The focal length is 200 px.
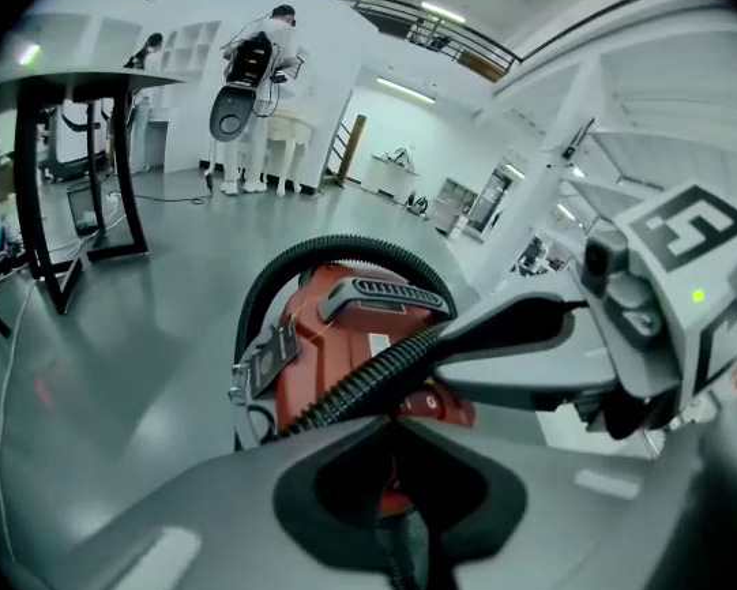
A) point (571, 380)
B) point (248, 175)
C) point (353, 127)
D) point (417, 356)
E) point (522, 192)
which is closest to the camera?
point (571, 380)

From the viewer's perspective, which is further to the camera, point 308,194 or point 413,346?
point 308,194

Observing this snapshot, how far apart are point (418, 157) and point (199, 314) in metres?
5.086

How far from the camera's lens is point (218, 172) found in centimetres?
213.6

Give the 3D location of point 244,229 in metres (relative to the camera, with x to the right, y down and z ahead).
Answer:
(-0.780, -0.419, 1.195)

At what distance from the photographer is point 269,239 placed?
1202 millimetres

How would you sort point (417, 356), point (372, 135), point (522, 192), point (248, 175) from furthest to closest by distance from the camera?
point (372, 135), point (248, 175), point (522, 192), point (417, 356)

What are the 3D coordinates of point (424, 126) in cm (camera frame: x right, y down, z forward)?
(114.3, -380.0, 383.2)

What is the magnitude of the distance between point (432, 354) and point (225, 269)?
1.013m

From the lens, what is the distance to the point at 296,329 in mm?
189

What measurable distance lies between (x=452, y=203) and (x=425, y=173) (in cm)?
98.8

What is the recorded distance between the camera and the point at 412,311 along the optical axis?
227 millimetres

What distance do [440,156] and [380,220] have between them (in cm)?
318.0

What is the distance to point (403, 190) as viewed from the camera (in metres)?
4.341

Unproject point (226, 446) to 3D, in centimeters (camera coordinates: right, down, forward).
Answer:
(-34.6, 34.6, 36.6)

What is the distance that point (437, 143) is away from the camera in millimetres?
4004

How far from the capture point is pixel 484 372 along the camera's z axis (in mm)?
96

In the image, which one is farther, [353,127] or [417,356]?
[353,127]

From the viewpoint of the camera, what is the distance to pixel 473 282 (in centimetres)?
164.8

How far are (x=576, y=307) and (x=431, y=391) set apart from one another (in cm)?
13.1

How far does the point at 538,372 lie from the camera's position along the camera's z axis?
7.7cm

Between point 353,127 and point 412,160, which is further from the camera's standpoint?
point 412,160

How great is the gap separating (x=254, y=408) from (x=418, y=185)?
5.244m
